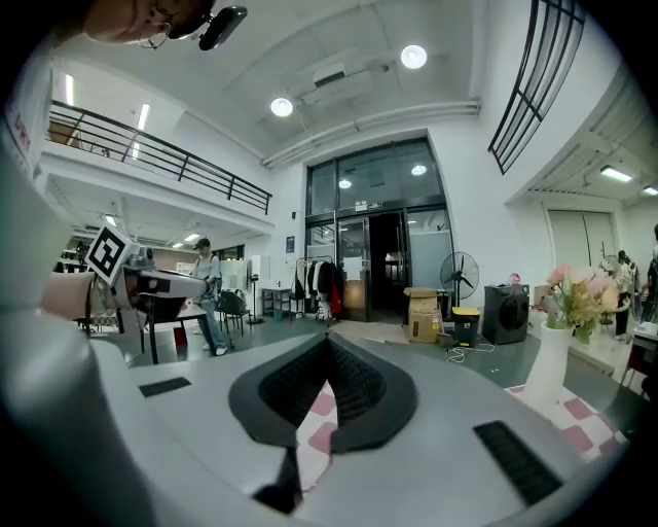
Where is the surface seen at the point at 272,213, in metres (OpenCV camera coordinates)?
(-1.755, -1.409, 4.564)

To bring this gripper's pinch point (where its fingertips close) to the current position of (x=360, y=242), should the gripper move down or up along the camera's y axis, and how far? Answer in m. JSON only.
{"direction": "up", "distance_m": 0.443}

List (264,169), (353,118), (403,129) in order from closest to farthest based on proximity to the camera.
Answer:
(403,129) → (353,118) → (264,169)

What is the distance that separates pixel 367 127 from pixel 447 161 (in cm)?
213.5

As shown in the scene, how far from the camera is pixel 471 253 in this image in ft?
7.51

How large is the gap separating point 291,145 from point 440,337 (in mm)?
6158

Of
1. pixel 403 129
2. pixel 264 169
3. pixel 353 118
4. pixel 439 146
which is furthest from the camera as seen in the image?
pixel 264 169

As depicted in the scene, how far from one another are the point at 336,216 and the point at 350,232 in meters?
0.55

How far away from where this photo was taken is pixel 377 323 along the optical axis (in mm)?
3191

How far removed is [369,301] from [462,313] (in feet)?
6.22

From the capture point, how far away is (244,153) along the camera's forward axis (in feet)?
12.40

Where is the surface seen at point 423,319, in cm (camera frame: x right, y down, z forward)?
(145.6, 94.4, 212.7)

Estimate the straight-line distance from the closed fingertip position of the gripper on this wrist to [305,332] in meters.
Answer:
3.03

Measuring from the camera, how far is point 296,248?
158.83 inches

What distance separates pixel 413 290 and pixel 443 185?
2.36 metres

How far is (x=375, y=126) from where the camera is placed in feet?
10.62

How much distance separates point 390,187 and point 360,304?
2863 millimetres

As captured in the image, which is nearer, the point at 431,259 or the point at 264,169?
the point at 431,259

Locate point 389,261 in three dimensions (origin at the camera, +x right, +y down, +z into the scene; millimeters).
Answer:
(1358, 66, 3422)

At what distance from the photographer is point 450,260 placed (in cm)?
255.4

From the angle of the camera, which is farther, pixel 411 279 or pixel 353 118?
pixel 353 118

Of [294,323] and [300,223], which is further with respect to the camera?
[300,223]

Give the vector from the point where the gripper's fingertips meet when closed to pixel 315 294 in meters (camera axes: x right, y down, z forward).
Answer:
(-0.315, 0.740, 3.274)

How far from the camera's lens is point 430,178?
119.18 inches

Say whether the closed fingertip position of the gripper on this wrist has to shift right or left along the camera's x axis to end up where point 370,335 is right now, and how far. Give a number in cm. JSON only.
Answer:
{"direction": "right", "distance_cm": 74.3}

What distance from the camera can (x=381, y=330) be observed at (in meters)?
2.77

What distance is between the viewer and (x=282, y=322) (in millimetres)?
3349
